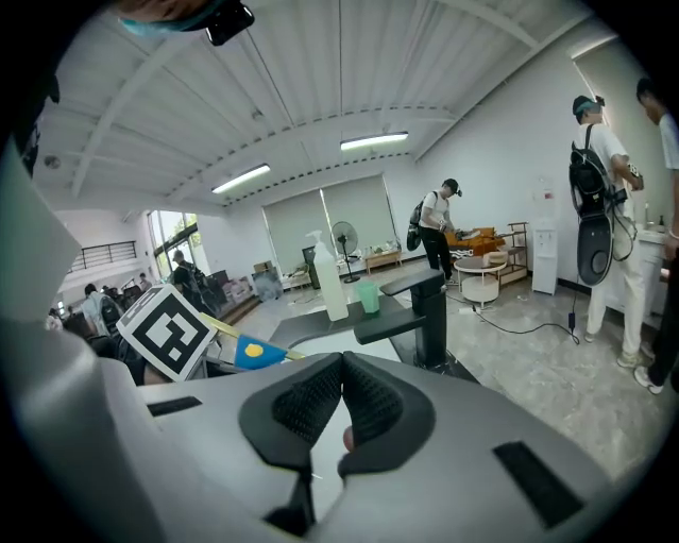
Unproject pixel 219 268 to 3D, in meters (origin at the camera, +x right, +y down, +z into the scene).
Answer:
(-3.860, -0.108, 4.517)

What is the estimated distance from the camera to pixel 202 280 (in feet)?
7.862

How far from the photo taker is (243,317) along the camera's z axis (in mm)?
3401

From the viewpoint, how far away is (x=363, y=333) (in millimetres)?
248

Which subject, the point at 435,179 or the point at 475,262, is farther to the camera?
the point at 435,179

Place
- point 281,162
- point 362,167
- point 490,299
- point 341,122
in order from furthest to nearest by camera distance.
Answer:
1. point 362,167
2. point 281,162
3. point 341,122
4. point 490,299

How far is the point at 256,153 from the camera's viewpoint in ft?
7.786

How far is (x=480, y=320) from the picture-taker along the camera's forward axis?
134.3 centimetres

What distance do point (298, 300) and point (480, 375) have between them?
139.47 inches

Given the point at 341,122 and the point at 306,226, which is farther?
the point at 306,226

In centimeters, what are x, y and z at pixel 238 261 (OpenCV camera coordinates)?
(-311.8, -29.8, 452.8)

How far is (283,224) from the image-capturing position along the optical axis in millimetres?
4441

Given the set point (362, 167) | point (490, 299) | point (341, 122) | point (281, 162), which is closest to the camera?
point (490, 299)

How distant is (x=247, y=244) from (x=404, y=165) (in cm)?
521.9

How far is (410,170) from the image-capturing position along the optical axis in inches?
159.01

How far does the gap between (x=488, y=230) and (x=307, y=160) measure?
4008 millimetres

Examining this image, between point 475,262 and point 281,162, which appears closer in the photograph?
point 475,262

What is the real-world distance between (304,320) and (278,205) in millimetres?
4526

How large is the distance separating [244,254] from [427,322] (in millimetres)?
5258

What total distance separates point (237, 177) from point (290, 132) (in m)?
1.244

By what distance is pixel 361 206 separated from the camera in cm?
439.2

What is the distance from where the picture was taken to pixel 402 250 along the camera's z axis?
4509 millimetres

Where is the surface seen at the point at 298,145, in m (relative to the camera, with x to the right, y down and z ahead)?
(-0.802, -2.411, 2.572)
